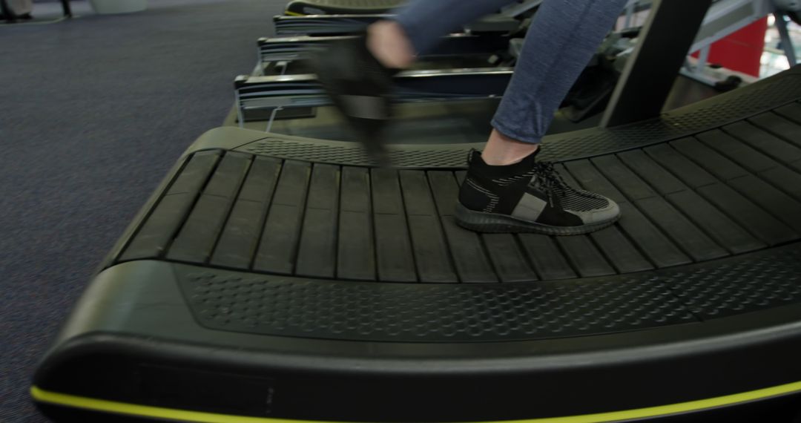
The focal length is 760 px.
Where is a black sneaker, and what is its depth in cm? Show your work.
Location: (528, 201)
Edges: (460, 191), (619, 214)
Span in the image = sqrt((619 - 460)^2 + (214 - 191)^2) = 161 px
Physical span ≈ 26.6 cm
Distance = focal length * physical span / span in the image = 760 * 26.6 / 161 = 125.6 cm
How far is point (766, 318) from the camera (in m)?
1.026
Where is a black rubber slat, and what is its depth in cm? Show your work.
Location: (692, 204)
Edges: (623, 153), (753, 249)
Span in the image = sqrt((753 - 623)^2 + (249 - 153)^2) = 162 px
Physical span ≈ 28.2 cm
Distance = focal length * physical span / span in the image = 760 * 28.2 / 162 = 132.3 cm
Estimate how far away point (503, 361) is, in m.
0.969
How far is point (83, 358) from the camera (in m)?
0.925
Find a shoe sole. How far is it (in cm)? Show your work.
Location: (518, 224)
Edges: (456, 220), (616, 221)
Span in the image = sqrt((616 - 456)^2 + (221 - 220)^2) = 160 px
Physical span ≈ 26.8 cm
Distance = focal length * physical span / span in the image = 760 * 26.8 / 160 = 127.3 cm
